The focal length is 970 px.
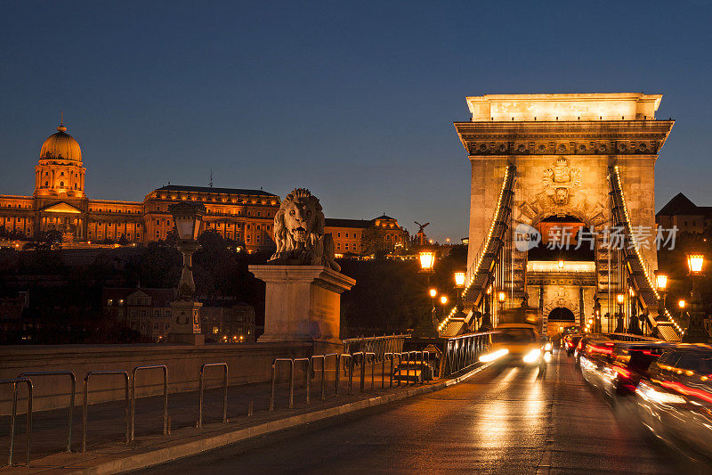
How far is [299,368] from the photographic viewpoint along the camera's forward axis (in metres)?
21.0

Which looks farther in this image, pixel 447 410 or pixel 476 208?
pixel 476 208

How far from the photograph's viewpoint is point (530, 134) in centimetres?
6888

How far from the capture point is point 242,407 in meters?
14.9

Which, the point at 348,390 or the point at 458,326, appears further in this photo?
the point at 458,326

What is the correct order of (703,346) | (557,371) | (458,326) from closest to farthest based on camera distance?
(703,346) < (557,371) < (458,326)

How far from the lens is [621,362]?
17844 mm

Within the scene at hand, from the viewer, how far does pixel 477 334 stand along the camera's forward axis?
33.2 meters

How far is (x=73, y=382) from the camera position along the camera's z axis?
10.0m

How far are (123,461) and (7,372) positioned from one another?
3.83m

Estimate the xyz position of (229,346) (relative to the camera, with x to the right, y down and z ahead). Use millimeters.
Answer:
(-2404, 2058, 18328)

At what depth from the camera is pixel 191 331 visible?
18.0 metres

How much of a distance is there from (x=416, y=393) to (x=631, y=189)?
163ft

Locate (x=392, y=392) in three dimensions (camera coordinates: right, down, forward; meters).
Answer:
(0.77, 3.22, 20.08)

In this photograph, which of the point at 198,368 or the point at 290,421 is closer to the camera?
the point at 290,421

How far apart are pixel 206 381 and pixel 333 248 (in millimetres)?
6665

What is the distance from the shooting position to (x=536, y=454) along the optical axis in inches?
467

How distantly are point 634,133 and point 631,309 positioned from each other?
1328cm

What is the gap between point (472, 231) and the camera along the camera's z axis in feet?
226

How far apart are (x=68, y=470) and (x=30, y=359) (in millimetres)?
4533

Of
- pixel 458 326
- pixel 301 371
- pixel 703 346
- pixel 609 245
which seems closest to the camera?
pixel 703 346

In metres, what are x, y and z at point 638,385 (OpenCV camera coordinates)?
(4.27, 2.23, 14.60)

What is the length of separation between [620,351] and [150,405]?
956 centimetres
